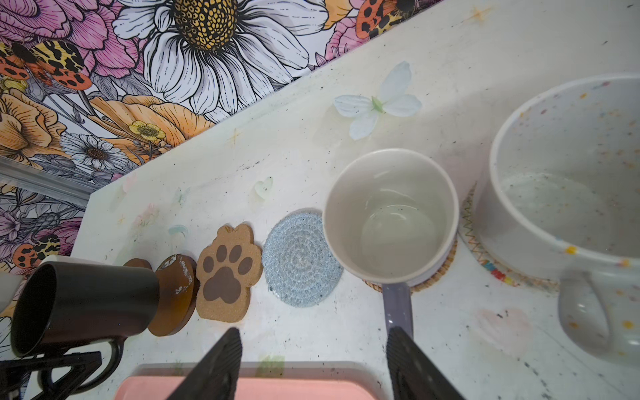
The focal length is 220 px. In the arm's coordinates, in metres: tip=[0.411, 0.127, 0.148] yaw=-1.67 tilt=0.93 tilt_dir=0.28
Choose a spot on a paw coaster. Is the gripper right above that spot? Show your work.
Paw coaster: pixel (228, 269)
Where the gripper would land: (381, 319)
Error right in the picture ≈ -0.194 m
Error up in the picture ≈ 0.052 m
Picture right, in the arm's axes = (cos(yaw), sin(yaw)) = (cos(-1.67), sin(-1.67)) = (-0.099, -0.995)
Picture up, in the arm's axes = (-sin(yaw), cos(yaw)) = (0.995, -0.099)
Move = error right × picture right + error up × picture up = -0.194 × (-0.099, -0.995) + 0.052 × (0.995, -0.099) = (0.071, 0.188) m
Goal = tip + move = (0.411, 0.127) + (0.071, 0.188) = (0.482, 0.315) m
Distance to move = √(0.071² + 0.188²) = 0.201 m
Lined up (within 0.02 m)? 0.201 ≥ 0.02, so no
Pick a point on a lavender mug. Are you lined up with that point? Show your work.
Lavender mug: pixel (391, 214)
Where the gripper would land: (381, 319)
Error right in the picture ≈ 0.021 m
Error up in the picture ≈ 0.090 m
Picture right, in the arm's axes = (cos(yaw), sin(yaw)) = (cos(-1.67), sin(-1.67)) = (-0.099, -0.995)
Picture up, in the arm's axes = (-sin(yaw), cos(yaw)) = (0.995, -0.099)
Move = error right × picture right + error up × picture up = 0.021 × (-0.099, -0.995) + 0.090 × (0.995, -0.099) = (0.087, -0.030) m
Goal = tip + move = (0.411, 0.127) + (0.087, -0.030) = (0.498, 0.097) m
Distance to move = √(0.087² + (-0.030)²) = 0.092 m
Lined up (within 0.02 m)? 0.092 ≥ 0.02, so no
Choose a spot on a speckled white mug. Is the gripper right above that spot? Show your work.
Speckled white mug: pixel (561, 172)
Where the gripper would land: (381, 319)
Error right in the picture ≈ 0.148 m
Error up in the picture ≈ 0.100 m
Picture right, in the arm's axes = (cos(yaw), sin(yaw)) = (cos(-1.67), sin(-1.67)) = (-0.099, -0.995)
Picture up, in the arm's axes = (-sin(yaw), cos(yaw)) = (0.995, -0.099)
Move = error right × picture right + error up × picture up = 0.148 × (-0.099, -0.995) + 0.100 × (0.995, -0.099) = (0.085, -0.157) m
Goal = tip + move = (0.411, 0.127) + (0.085, -0.157) = (0.496, -0.030) m
Distance to move = √(0.085² + (-0.157)²) = 0.179 m
Lined up (within 0.02 m)? 0.179 ≥ 0.02, so no
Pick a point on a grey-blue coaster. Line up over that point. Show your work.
Grey-blue coaster: pixel (302, 257)
Where the gripper would land: (381, 319)
Error right in the picture ≈ -0.082 m
Error up in the picture ≈ 0.059 m
Picture right, in the arm's axes = (cos(yaw), sin(yaw)) = (cos(-1.67), sin(-1.67)) = (-0.099, -0.995)
Picture up, in the arm's axes = (-sin(yaw), cos(yaw)) = (0.995, -0.099)
Move = error right × picture right + error up × picture up = -0.082 × (-0.099, -0.995) + 0.059 × (0.995, -0.099) = (0.067, 0.076) m
Goal = tip + move = (0.411, 0.127) + (0.067, 0.076) = (0.478, 0.203) m
Distance to move = √(0.067² + 0.076²) = 0.101 m
Lined up before the move (within 0.02 m)? 0.101 ≥ 0.02, so no
